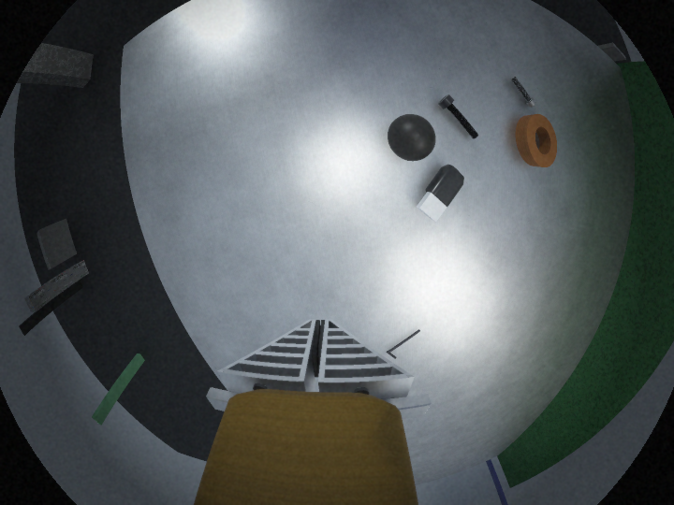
In camera coordinates, the bolt located at (457, 115) has a depth of 16cm.
Comparing the hex key located at (401, 343) and the plug located at (441, 192), the more distant object is the hex key.
The camera is separated from the ball located at (411, 137) by 14cm.
From the look of it, point (296, 131) is 17cm from the camera.
From the look of it, point (425, 47) is 14cm from the camera.
A string stretched from point (371, 298) to the bolt located at (457, 115) would measure 20cm.
The z-distance from the camera to point (239, 285) is 23cm.
The distance from the camera to point (486, 232) is 21cm.
